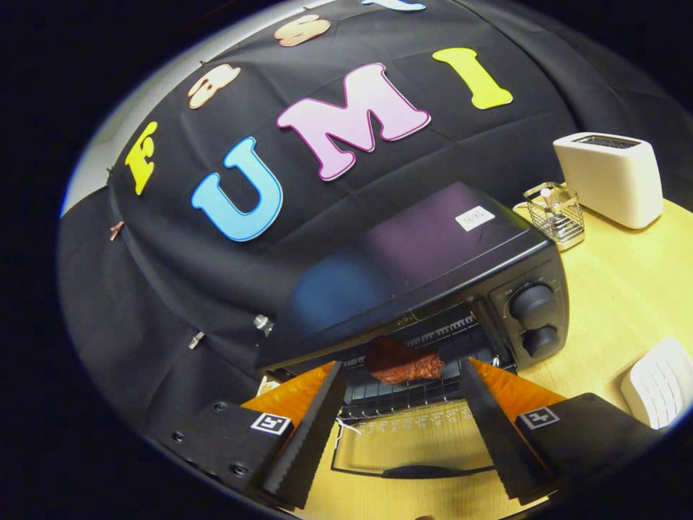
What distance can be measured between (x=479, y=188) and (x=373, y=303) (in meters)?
0.574

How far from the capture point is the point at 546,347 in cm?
13.8

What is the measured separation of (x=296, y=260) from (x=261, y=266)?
136 mm

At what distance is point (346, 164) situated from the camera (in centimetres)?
59.7

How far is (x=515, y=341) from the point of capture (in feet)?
0.520

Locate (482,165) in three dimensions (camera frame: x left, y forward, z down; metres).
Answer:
(-0.358, 0.527, -0.310)

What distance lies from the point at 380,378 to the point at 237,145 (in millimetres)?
771

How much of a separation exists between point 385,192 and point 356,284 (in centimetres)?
45.4

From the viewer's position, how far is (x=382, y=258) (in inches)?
9.90

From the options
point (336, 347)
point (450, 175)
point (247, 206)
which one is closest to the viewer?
point (336, 347)

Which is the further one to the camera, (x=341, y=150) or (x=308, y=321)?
(x=341, y=150)

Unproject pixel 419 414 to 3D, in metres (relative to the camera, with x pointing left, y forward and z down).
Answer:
(-0.083, 0.239, 0.235)

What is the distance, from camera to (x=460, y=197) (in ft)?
0.851

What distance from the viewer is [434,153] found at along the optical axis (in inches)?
21.28

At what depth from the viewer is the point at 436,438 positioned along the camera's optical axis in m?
0.191

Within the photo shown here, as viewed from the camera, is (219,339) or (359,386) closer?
(359,386)

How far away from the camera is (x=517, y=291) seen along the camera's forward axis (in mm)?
130
